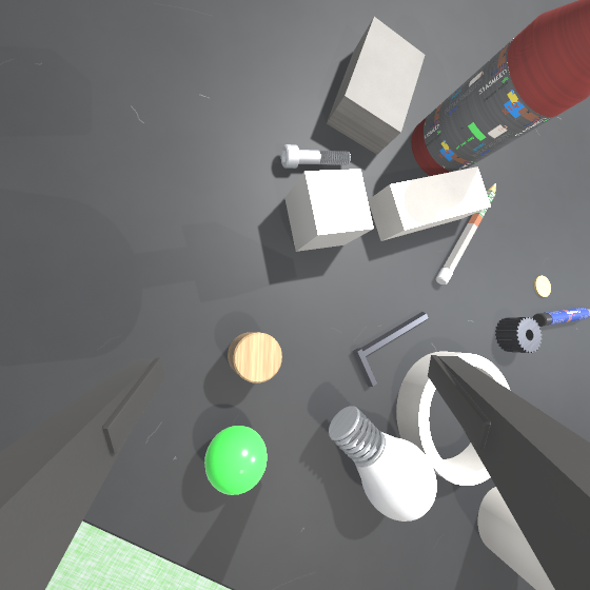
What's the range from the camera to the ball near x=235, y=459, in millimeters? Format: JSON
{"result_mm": 160}
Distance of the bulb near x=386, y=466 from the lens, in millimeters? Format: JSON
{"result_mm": 184}
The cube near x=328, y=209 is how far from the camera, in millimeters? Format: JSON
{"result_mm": 188}
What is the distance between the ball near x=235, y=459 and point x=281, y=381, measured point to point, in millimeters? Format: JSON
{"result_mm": 59}
